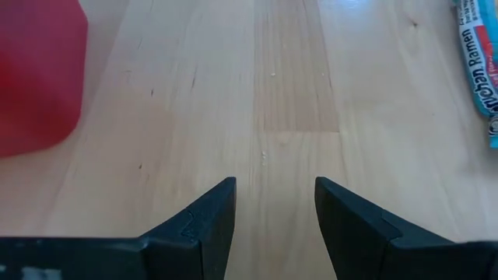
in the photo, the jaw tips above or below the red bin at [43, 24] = below
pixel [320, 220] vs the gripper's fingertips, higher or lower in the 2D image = lower
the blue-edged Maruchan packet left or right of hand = right
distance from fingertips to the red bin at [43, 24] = 13.9 cm
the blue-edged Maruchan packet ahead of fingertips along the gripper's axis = 7.5 cm
